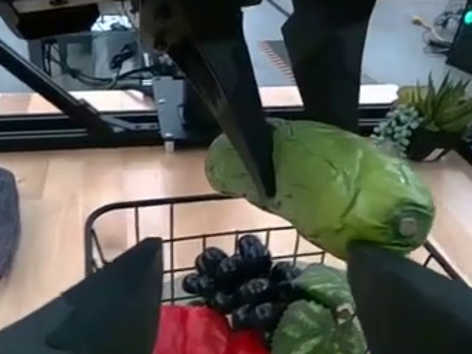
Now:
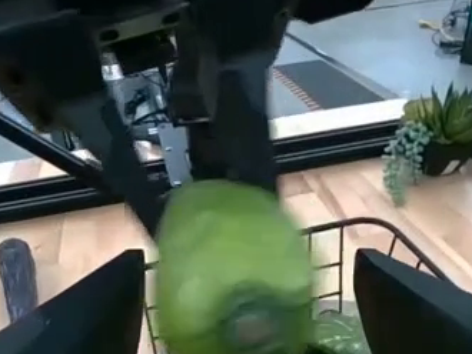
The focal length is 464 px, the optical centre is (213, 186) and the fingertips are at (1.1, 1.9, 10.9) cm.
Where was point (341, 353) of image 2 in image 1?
[331, 298]
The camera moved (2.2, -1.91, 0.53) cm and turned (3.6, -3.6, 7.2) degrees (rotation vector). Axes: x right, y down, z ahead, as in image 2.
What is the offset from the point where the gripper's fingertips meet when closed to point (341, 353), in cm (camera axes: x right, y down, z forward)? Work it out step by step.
Same point in image 1: (331, 298)
Lens distortion: small
Without the rotation = (331, 298) rotated by (-3.6, 3.6, -7.2) degrees = (380, 314)
Shift in x = 380 - 341 = 39 px
Pixels from centre = 380 - 213 = 167 px
Depth = (focal length * move right - pixels from centre * move ahead) / shift = (464 * 2.2 - 167 * 0.53) / 39 = (1020.8 - 88.51) / 39 = 932.29 / 39 = 23.9 cm
Right of the camera = (x - centre x) * depth / focal length = (341 - 213) * 23.9 / 464 = 6.6 cm
Down from the camera = (y - centre y) * depth / focal length = (353 - 186) * 23.9 / 464 = 8.6 cm
Offset = (right, down, depth) - fingertips = (6.6, 8.6, 23.9) - (1.1, 1.9, 10.9) = (5.5, 6.7, 13.0) cm
Between the fingers? no
